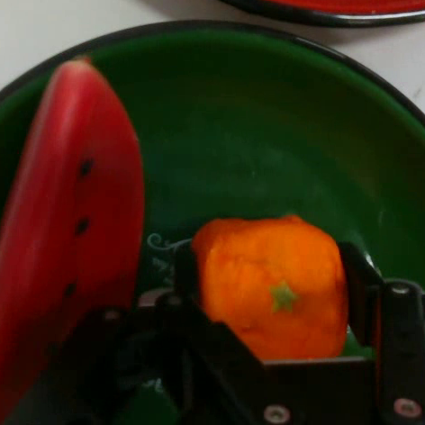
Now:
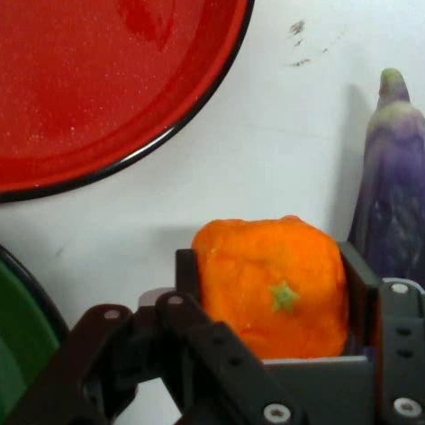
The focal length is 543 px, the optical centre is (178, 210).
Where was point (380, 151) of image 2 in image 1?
out of view
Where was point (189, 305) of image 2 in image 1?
on the gripper
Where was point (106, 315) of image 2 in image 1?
on the gripper
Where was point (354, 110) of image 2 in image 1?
out of view
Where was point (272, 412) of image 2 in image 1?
on the gripper
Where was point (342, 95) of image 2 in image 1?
out of view
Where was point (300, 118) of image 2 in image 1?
out of view
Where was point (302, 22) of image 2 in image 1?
out of view
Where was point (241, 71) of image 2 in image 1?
out of view
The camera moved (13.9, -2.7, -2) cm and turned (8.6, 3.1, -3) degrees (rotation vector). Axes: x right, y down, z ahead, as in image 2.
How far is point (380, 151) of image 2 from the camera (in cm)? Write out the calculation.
Match in image 1: out of view, so can't triangulate
Depth by eye ≈ 23.9 cm
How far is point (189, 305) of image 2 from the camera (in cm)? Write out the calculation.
Match in image 1: it moves with the camera, so can't triangulate
Depth by eye ≈ 14.2 cm
